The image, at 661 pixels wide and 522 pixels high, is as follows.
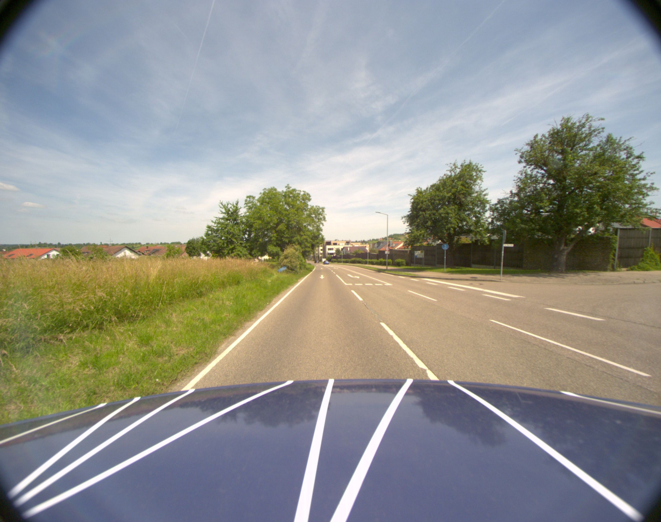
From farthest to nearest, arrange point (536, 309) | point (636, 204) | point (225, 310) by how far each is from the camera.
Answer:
point (636, 204), point (536, 309), point (225, 310)

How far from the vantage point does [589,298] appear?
1022cm

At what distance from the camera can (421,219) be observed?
87.2 ft

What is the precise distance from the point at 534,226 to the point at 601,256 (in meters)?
6.95

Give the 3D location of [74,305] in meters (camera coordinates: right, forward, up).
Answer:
(-4.60, 4.15, -0.76)

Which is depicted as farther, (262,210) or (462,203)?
(262,210)

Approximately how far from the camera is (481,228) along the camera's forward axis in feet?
81.0

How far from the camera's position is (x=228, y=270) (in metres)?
10.2

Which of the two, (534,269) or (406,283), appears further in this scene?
(534,269)

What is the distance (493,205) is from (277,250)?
897 inches

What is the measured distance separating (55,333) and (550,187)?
26.4m

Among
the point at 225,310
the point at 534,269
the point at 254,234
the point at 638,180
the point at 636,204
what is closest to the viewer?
the point at 225,310

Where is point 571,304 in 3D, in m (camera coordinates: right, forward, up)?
(9.16, 8.87, -1.57)

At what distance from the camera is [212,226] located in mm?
31133

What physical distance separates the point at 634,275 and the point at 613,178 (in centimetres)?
714

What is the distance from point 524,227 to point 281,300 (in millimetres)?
17840

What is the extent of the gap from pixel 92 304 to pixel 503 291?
15522 millimetres

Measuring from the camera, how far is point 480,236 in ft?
81.1

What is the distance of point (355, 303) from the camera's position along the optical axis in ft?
28.3

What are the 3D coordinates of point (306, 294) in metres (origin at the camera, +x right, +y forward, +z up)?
(-1.24, 11.32, -1.52)

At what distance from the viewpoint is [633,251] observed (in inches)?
701

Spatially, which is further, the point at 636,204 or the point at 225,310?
the point at 636,204

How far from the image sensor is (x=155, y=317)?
5412 mm
